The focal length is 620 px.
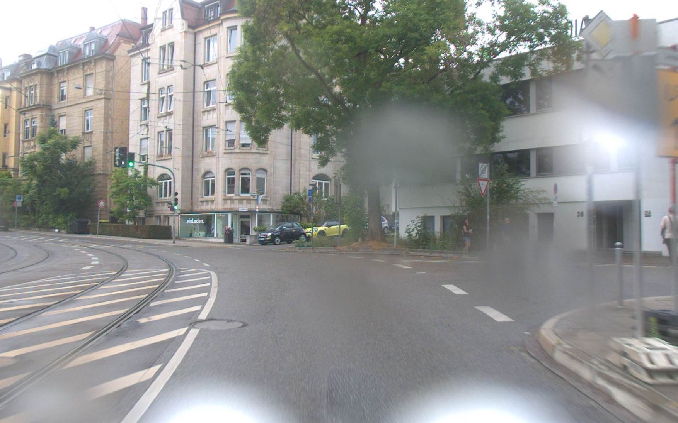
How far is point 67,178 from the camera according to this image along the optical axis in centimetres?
6203

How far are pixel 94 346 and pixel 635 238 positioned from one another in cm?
2880

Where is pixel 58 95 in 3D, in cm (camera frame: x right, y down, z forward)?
(-3160, -1249, 7004)

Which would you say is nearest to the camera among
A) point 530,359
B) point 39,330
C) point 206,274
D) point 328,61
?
point 530,359

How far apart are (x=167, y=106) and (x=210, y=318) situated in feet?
160

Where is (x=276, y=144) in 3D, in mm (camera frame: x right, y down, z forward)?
(-5150, -5322, 51569)

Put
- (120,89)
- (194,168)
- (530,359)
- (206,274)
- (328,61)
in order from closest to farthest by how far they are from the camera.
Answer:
1. (530,359)
2. (206,274)
3. (328,61)
4. (194,168)
5. (120,89)

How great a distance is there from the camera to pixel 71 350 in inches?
279

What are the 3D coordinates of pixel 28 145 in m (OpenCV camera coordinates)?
(-35.58, -7.19, 71.38)

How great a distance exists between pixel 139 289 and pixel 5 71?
253 feet

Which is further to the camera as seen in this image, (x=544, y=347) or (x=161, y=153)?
(x=161, y=153)

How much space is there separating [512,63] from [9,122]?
6877 cm

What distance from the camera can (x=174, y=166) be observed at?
2119 inches

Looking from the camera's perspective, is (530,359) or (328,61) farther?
(328,61)

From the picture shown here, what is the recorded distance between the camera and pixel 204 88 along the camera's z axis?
2095 inches

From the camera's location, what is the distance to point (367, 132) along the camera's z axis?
2736 cm

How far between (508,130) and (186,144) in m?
30.1

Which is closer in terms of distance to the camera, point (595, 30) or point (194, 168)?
point (595, 30)

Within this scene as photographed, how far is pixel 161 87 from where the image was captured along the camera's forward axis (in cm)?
5546

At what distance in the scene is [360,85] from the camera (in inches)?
984

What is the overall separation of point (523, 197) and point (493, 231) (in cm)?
415

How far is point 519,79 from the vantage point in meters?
28.7

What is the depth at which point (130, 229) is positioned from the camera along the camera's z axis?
53416 mm
